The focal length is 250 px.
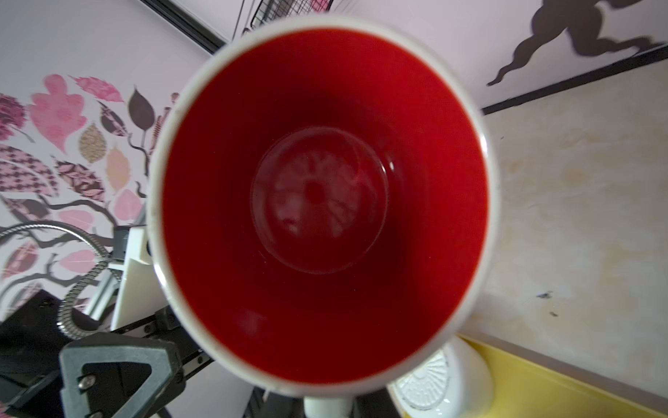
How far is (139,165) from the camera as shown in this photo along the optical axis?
1.849 feet

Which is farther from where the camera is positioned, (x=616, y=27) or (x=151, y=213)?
(x=616, y=27)

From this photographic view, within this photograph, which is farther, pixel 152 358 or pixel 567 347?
pixel 567 347

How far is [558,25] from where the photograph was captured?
0.348 m

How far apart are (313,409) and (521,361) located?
1.064 feet

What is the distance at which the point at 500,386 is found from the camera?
0.942 feet

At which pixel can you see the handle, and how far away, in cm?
(325,407), 6.2 cm

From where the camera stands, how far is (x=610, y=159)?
0.294 meters

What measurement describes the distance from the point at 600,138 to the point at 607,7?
157mm

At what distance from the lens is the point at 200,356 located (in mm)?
244

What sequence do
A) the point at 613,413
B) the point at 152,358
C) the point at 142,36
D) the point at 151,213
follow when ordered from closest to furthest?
the point at 151,213 → the point at 152,358 → the point at 613,413 → the point at 142,36

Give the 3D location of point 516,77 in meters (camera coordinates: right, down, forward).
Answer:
(0.314, -0.212, 0.424)

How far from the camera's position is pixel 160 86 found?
581 millimetres

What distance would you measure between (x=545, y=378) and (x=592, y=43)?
0.413 metres

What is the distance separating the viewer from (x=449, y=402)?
24.5 cm

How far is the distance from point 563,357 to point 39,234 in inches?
34.00

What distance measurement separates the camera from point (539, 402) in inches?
10.17

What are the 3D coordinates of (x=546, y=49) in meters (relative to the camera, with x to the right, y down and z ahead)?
(0.323, -0.226, 0.376)
